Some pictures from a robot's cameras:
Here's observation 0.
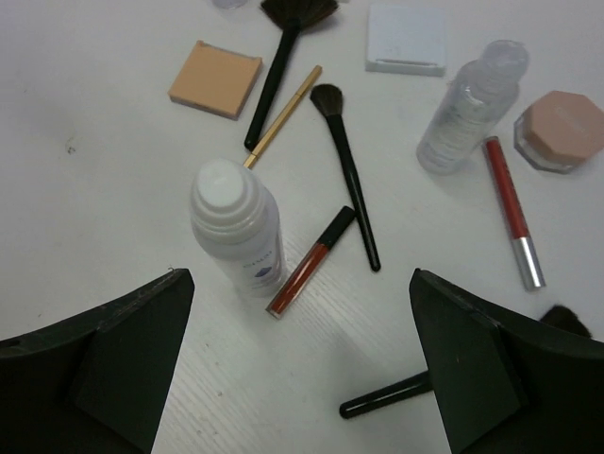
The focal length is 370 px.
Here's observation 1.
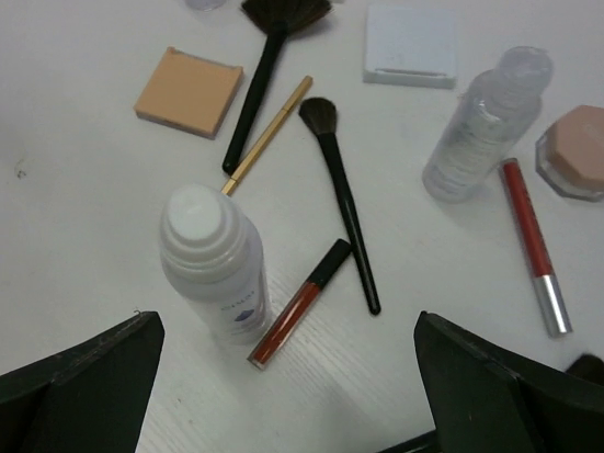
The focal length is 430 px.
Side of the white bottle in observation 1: right.
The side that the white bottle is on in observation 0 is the right.
